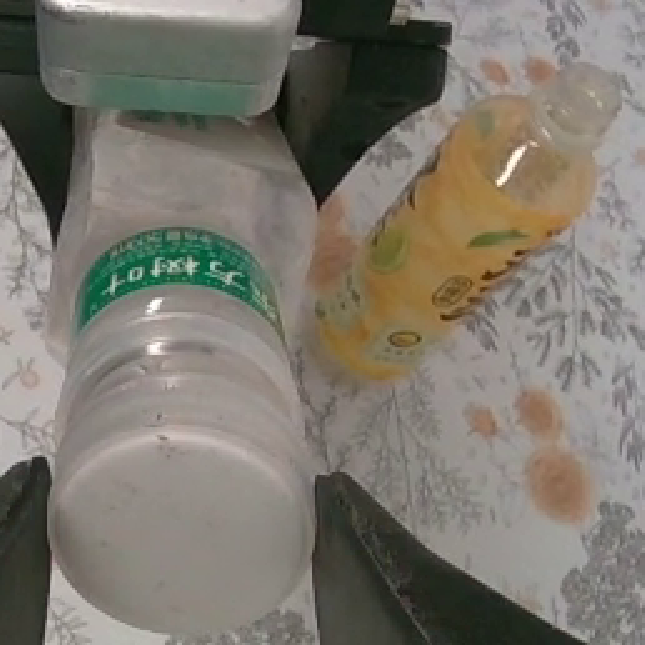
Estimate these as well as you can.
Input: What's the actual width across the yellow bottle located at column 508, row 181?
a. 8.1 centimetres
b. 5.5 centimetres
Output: b
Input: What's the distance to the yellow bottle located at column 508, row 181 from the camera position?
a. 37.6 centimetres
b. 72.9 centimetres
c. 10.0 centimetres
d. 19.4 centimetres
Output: a
